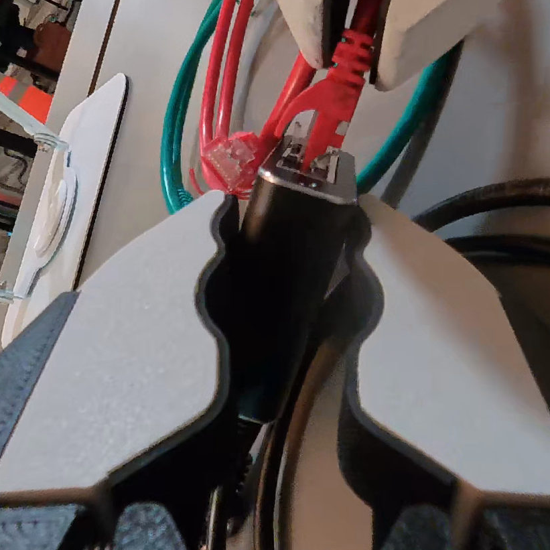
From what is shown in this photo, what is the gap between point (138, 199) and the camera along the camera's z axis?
1.066 feet

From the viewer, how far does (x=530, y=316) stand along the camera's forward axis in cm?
8.7

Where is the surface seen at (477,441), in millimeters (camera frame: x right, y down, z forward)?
(26, 20, 70)

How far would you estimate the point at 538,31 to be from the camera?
0.131m

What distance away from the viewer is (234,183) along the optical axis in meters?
0.134

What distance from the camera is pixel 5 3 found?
397.1 centimetres

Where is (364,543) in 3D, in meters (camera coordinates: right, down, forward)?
(0.023, 0.066, 0.141)

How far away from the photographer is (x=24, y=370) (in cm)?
8.1

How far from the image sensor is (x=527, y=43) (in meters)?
0.133

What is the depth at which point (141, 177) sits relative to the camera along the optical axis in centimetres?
33.2

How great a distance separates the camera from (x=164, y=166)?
263 millimetres
